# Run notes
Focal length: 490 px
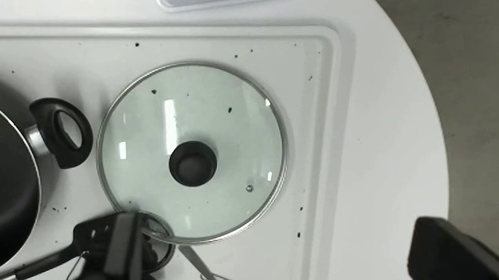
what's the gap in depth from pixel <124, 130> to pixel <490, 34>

Around 0.826 metres.

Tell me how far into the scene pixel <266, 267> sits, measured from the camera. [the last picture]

Around 0.703 metres.

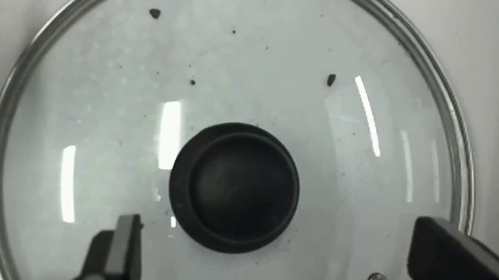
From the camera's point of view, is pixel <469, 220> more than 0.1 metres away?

Yes.

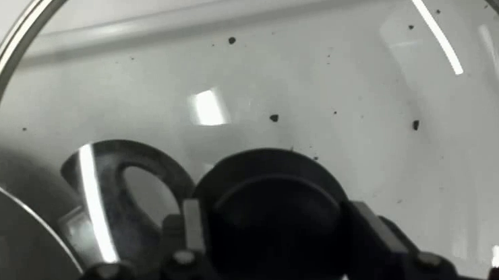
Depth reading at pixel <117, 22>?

Around 0.338 metres.

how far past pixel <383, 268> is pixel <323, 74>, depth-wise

Around 0.222 metres.

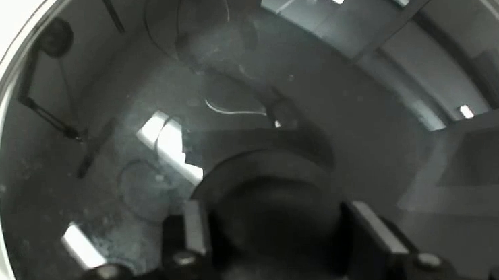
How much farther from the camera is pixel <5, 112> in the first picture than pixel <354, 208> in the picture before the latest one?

0.342 metres.

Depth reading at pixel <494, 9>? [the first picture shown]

Around 1.435 metres.

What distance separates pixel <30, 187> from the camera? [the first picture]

Around 0.619 metres.

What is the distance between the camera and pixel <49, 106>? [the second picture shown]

Around 0.253 metres.

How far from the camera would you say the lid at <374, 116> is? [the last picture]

Around 0.212 metres.

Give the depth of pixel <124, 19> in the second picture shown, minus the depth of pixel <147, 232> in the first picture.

-0.386 metres.

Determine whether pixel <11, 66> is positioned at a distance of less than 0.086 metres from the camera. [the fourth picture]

No.

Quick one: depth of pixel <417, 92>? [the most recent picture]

Around 0.212 metres.

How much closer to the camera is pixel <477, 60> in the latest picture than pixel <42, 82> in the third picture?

0.126 metres.

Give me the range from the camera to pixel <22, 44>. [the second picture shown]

Around 0.255 metres.

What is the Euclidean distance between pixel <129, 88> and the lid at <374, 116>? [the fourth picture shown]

Around 0.103 metres.

